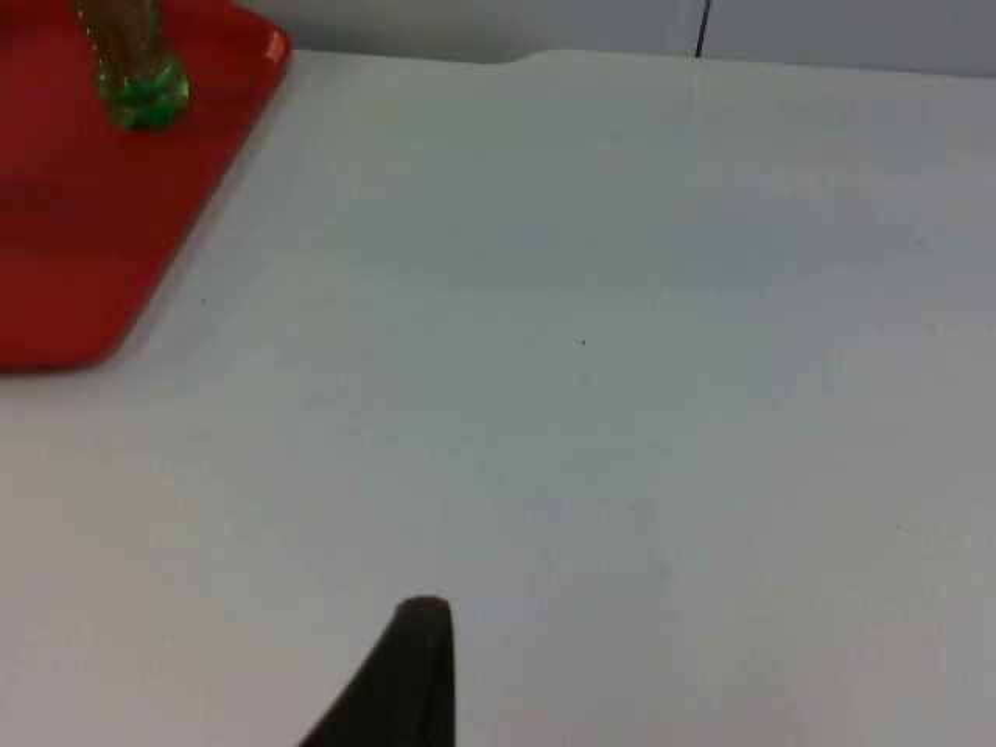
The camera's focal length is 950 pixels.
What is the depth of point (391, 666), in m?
0.095
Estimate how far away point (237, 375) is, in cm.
51.3
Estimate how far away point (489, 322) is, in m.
0.542
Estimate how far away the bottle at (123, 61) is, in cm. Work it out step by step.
True span ≈ 5.1 cm
Opposite edges: (94, 70), (171, 49)
Apparent span = sqrt((171 - 94)^2 + (70 - 49)^2) = 80 px
Distance from the camera = focal length * true span / apparent span = 950 * 5.1 / 80 = 60.6 cm
